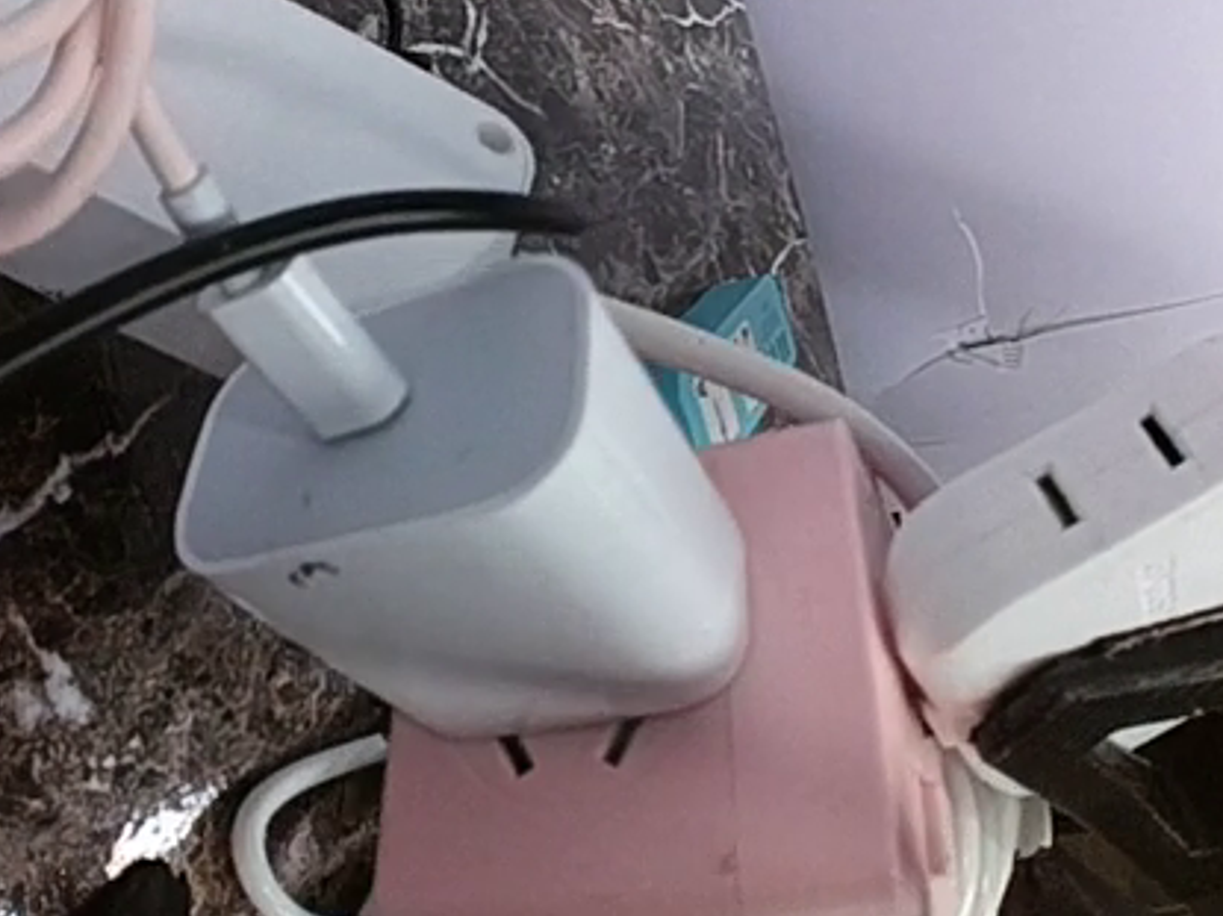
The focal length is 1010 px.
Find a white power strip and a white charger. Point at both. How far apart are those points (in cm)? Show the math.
White power strip: at (299, 113), depth ≈ 14.0 cm
White charger: at (514, 561), depth ≈ 7.6 cm
Difference in the image plane ≈ 6.5 cm
Depth difference = 14.0 - 7.6 = 6.4 cm
Distance = √(difference in the image plane² + depth difference²) = √(6.5² + 6.4²) = 9.1 cm
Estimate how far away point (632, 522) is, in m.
0.08
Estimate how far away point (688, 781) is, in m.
0.09
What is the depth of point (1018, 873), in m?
0.09
